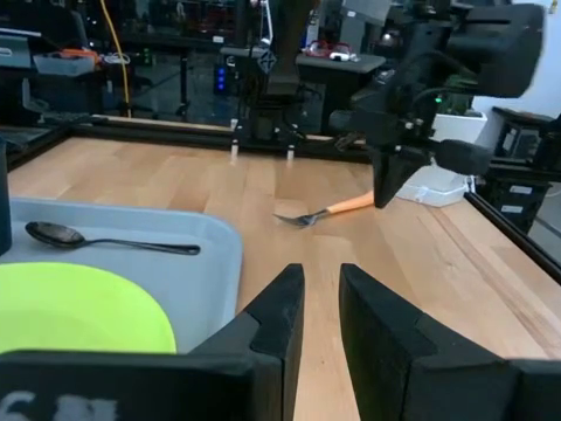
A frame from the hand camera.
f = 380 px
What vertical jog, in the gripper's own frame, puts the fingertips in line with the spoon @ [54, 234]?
9.9 centimetres down
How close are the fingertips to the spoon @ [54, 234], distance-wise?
38.0 centimetres
